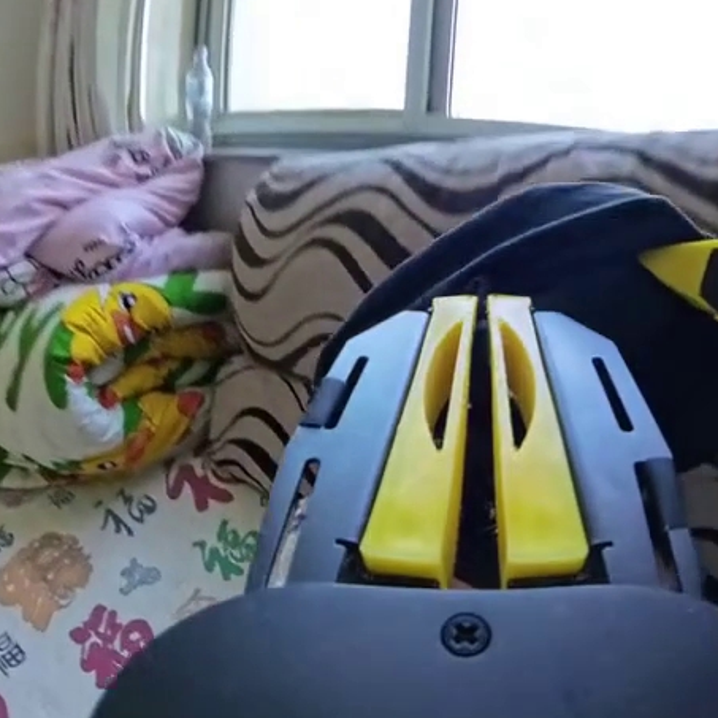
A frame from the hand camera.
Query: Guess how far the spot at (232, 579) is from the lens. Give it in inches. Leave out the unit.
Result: 28.4
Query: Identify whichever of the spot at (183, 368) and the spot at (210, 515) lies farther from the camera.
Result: spot at (183, 368)
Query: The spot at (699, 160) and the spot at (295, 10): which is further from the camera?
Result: spot at (295, 10)
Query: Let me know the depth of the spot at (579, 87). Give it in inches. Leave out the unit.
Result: 34.4
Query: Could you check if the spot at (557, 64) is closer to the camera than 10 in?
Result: No
